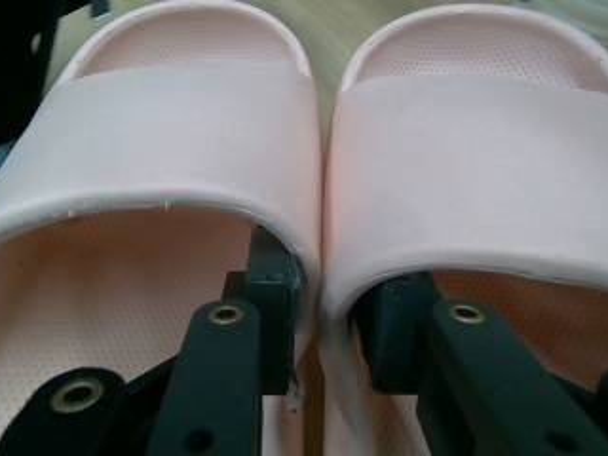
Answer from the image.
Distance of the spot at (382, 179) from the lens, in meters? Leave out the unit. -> 0.090
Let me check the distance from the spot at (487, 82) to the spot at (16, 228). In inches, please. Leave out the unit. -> 4.4
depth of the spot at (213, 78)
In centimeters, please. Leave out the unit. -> 10.2
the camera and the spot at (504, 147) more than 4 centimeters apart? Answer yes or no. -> Yes.
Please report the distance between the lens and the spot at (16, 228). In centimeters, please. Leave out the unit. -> 7.9
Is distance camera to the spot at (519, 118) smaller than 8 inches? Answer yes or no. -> Yes.
